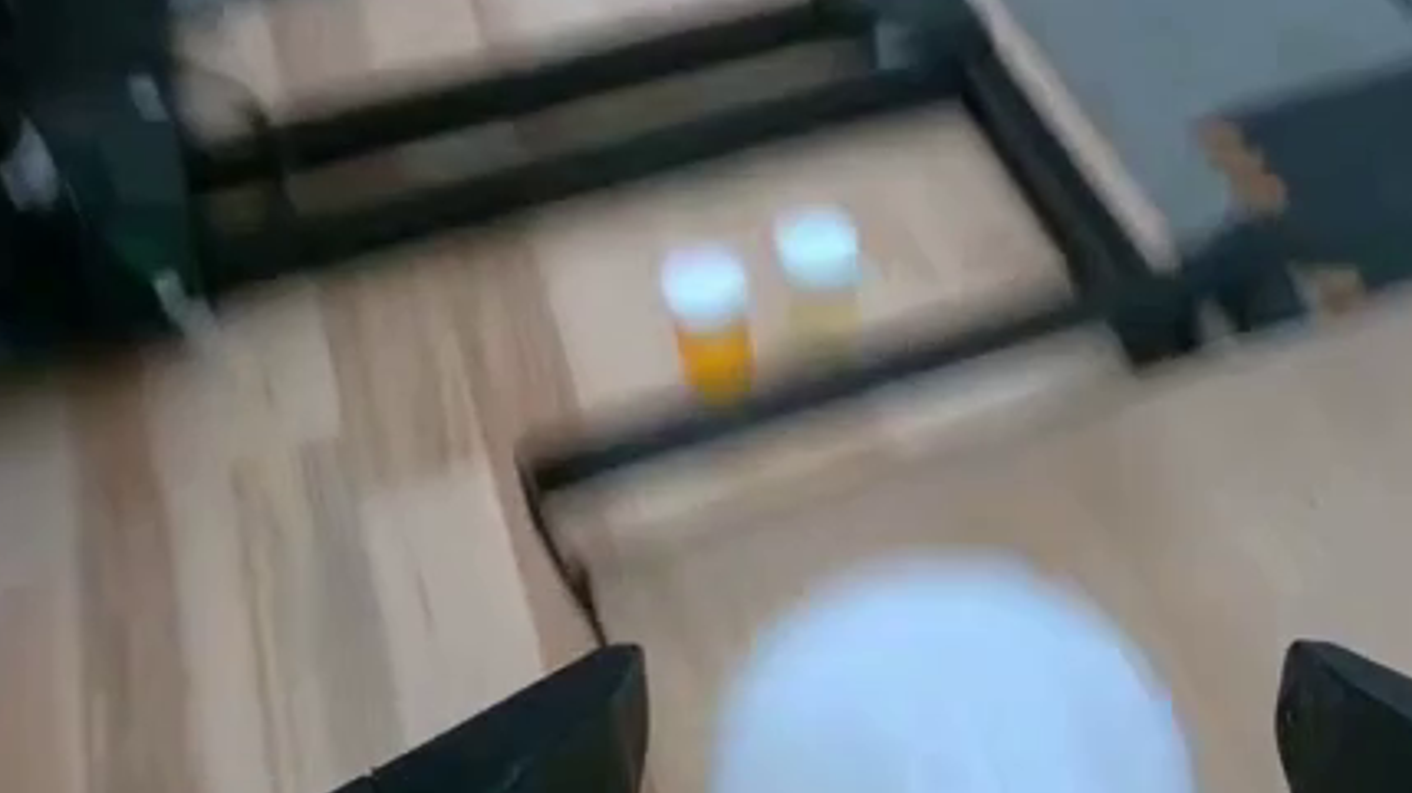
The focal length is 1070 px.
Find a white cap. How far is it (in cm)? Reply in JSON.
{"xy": [706, 274], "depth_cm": 32.9}
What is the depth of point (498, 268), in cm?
40.5
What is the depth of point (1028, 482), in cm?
19.2
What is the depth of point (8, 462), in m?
0.359
